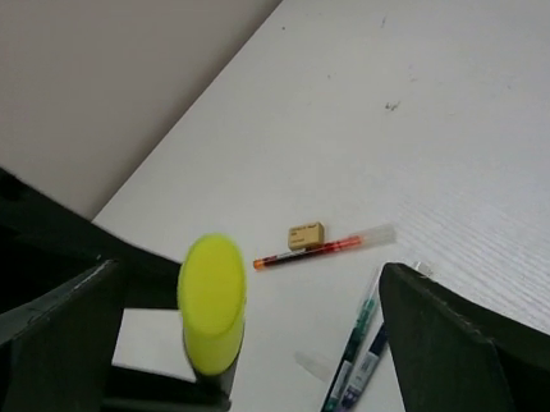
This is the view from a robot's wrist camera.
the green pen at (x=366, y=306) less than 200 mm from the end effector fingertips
No.
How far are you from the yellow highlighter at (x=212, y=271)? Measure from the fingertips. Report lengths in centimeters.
3.5
